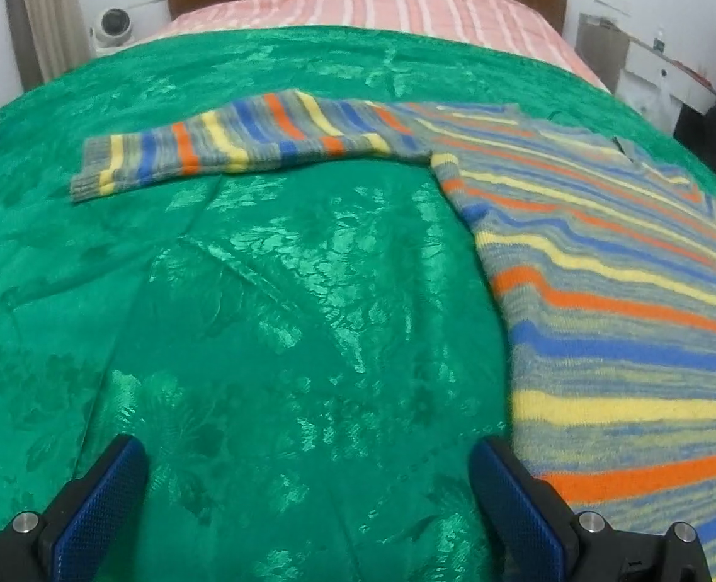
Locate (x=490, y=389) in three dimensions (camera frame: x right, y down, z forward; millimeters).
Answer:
(45, 32, 123)

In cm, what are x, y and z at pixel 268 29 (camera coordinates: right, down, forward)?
(-20.1, -68.3, 82.1)

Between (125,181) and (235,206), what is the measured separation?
85 mm

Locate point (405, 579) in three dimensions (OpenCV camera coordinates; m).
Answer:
(0.015, 0.072, 0.079)

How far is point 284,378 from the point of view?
11.9cm

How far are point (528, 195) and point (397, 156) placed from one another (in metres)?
0.086

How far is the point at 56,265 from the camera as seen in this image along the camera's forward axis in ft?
0.484

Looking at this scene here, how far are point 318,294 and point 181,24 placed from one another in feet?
5.399

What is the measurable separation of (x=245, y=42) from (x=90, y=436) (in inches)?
30.85

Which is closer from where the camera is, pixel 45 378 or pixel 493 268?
pixel 45 378

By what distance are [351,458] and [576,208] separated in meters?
0.211

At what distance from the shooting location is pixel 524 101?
0.443 m

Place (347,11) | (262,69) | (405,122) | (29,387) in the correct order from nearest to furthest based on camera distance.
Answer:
(29,387)
(405,122)
(262,69)
(347,11)

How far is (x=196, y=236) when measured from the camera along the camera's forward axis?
0.168 meters

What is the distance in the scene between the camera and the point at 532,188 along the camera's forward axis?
0.757ft

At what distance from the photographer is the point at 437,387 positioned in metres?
0.122

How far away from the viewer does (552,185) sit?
9.50 inches

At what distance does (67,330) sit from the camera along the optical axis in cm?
12.0

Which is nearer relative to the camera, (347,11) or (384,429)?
(384,429)

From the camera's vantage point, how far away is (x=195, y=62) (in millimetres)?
485

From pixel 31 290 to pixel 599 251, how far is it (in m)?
0.288

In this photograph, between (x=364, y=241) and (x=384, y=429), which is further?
(x=364, y=241)

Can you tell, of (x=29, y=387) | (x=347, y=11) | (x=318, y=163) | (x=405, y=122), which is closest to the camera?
(x=29, y=387)
